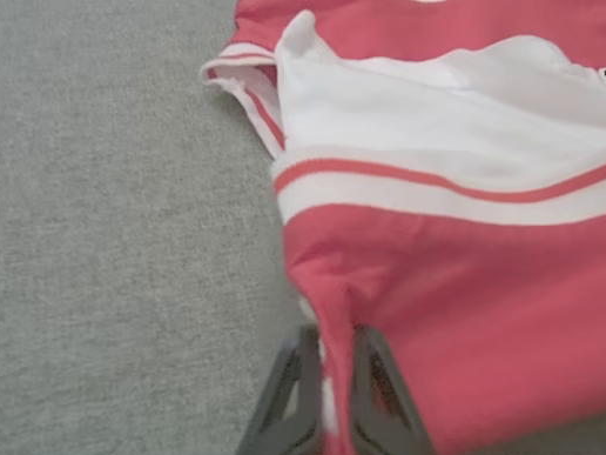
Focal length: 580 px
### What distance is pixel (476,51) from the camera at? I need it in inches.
The depth is 8.2 in.

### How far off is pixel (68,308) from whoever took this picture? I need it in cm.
That's 14.0 cm.

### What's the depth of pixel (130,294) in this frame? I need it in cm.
About 14.4 cm from the camera.

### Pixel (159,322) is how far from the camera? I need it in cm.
I'd say 13.8 cm.

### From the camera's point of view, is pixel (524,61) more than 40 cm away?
no

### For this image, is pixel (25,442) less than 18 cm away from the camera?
yes

